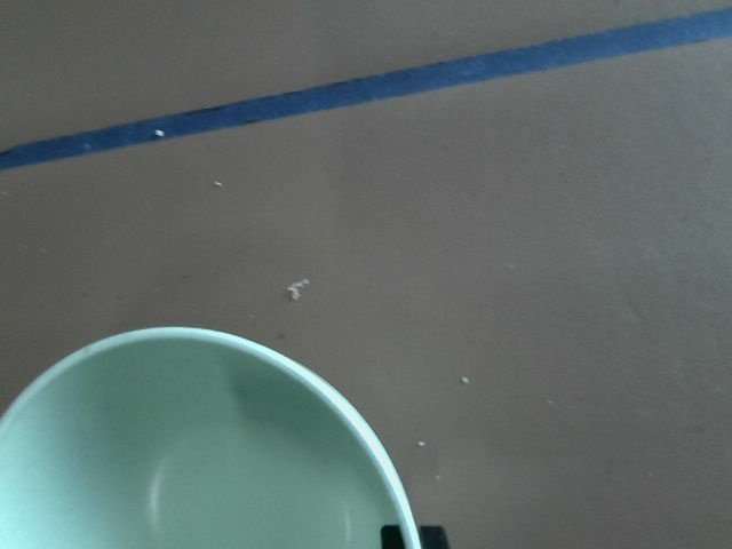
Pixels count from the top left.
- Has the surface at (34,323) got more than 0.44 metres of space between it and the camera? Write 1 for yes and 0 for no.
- 0
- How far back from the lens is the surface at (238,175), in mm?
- That's 218 millimetres.
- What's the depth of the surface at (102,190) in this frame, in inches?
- 9.1 inches or so.
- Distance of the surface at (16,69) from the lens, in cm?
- The surface at (16,69) sits about 24.2 centimetres away.
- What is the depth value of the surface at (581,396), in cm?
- Roughly 18.9 centimetres.
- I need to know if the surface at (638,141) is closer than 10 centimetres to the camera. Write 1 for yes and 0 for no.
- 0
